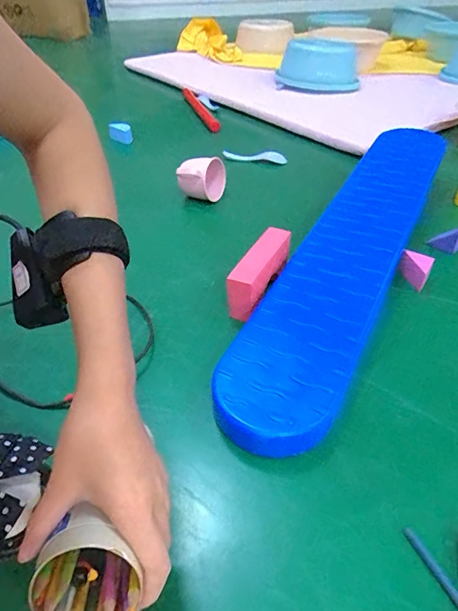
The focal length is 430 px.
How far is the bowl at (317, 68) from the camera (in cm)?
137.4
